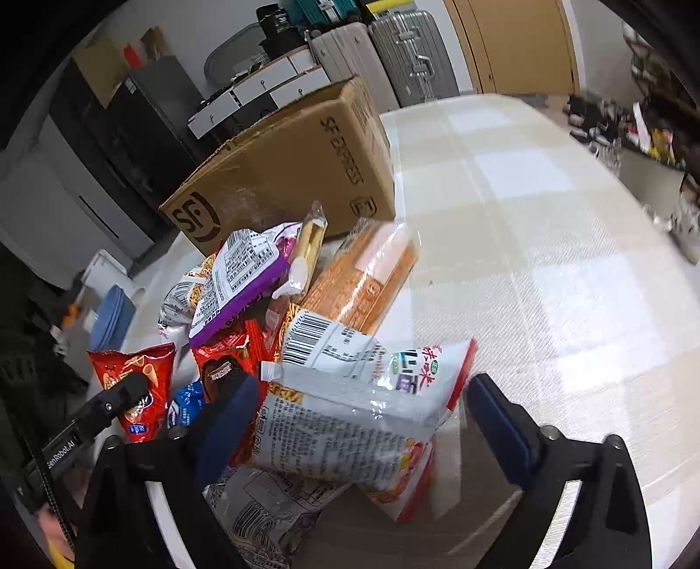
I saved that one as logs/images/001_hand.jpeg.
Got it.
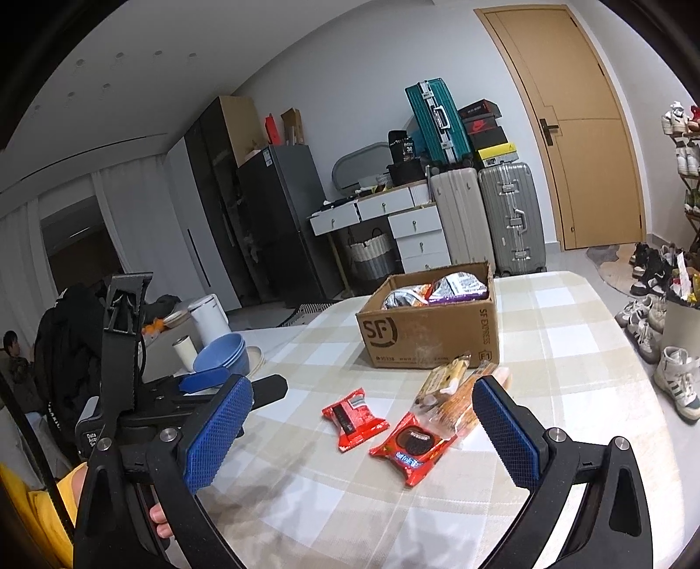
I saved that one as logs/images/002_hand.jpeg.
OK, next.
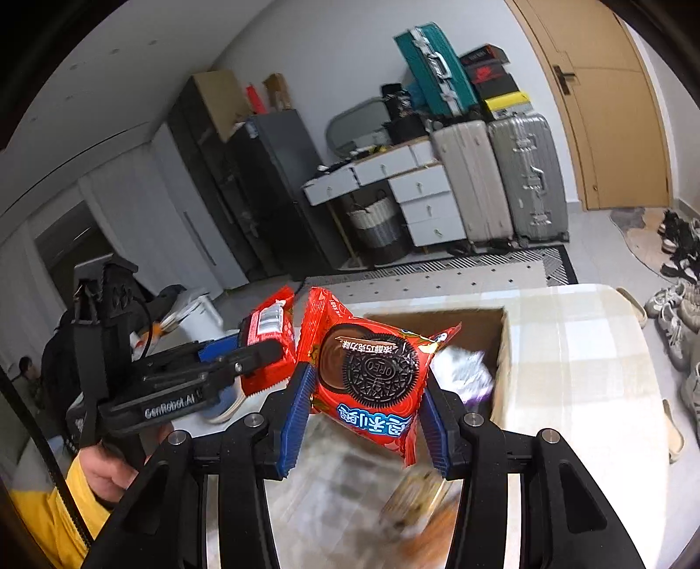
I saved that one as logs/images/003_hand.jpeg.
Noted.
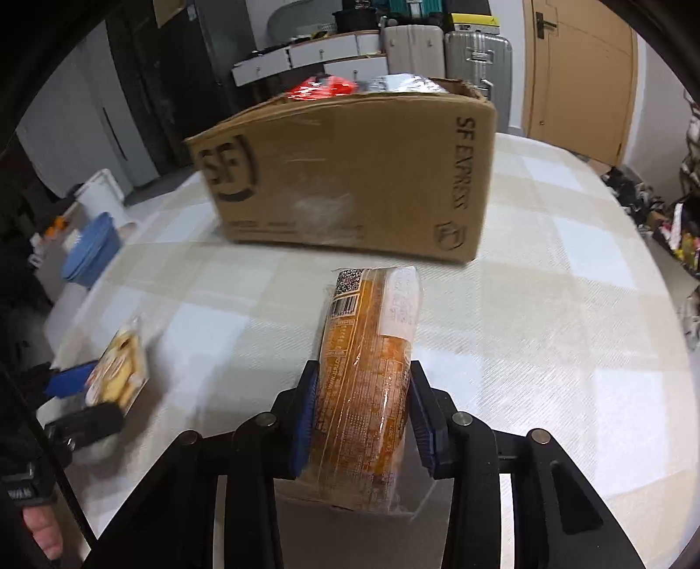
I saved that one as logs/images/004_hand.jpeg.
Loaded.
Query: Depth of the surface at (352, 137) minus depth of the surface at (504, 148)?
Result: -0.179 metres.
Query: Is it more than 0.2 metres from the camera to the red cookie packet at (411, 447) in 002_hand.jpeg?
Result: Yes.
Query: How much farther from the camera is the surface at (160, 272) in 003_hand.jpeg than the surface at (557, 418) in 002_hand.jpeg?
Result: 2.389 metres.
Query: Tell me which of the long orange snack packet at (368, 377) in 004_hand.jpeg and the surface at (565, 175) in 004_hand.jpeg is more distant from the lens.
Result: The surface at (565, 175) in 004_hand.jpeg.
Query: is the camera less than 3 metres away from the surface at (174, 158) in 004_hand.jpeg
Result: Yes.
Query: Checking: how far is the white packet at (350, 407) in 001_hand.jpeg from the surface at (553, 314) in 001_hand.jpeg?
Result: 0.109 metres.
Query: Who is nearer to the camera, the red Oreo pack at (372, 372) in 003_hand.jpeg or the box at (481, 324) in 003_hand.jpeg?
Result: The red Oreo pack.
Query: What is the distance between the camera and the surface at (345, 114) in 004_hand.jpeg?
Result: 0.107 metres.
